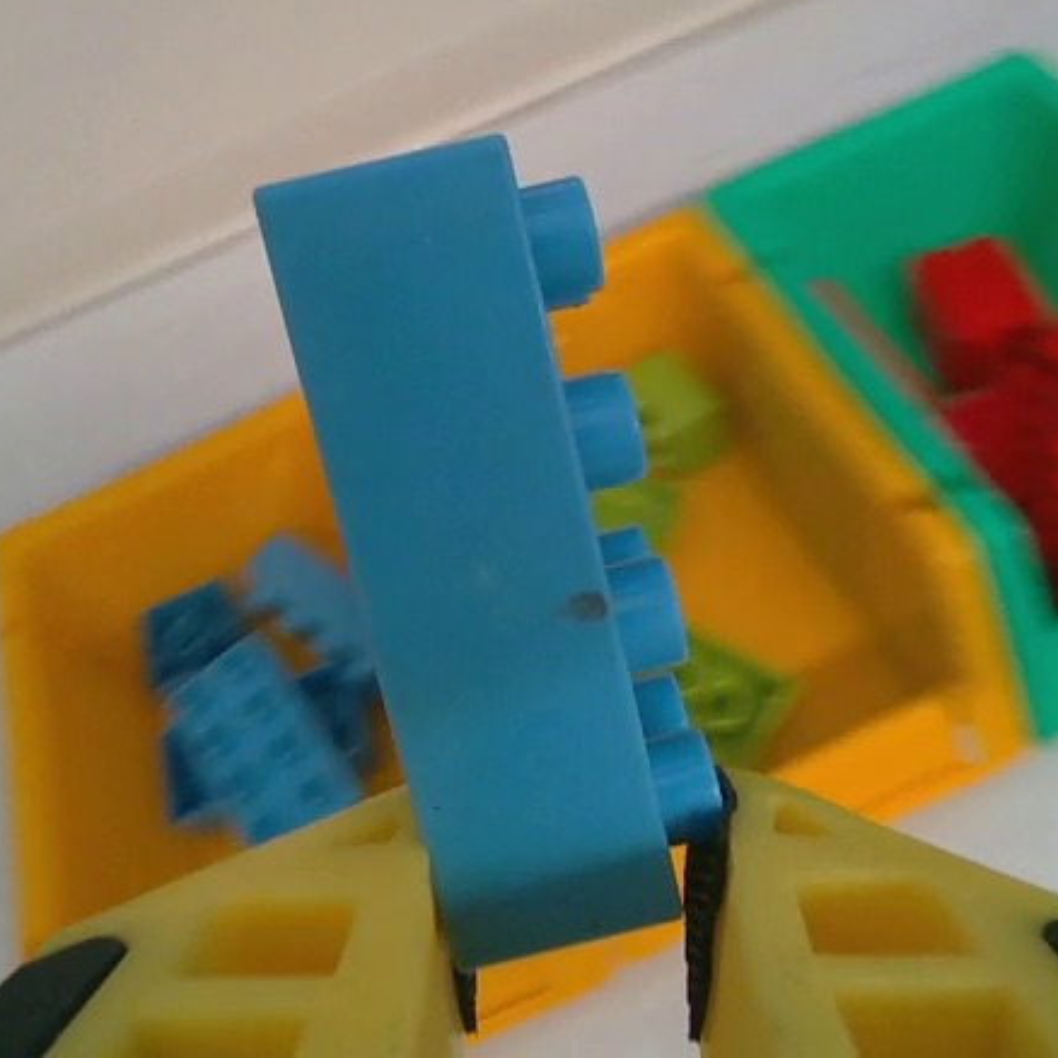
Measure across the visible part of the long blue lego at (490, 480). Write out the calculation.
Actual size ≈ 6.1 cm
Edges: (409, 155), (604, 935)
Apparent size = √((604 − 409)² + (935 − 155)²) = 804 px
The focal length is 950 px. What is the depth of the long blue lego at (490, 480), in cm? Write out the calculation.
Distance from the camera = focal length × actual size ÷ apparent size = 950 × 6.1 ÷ 804 = 7.2 cm
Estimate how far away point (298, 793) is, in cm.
25.9
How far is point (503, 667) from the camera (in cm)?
7.3
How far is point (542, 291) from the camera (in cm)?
7.4
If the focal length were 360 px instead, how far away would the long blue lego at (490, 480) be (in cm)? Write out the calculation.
Distance from the camera = focal length × actual size ÷ apparent size = 360 × 6.1 ÷ 804 = 2.7 cm
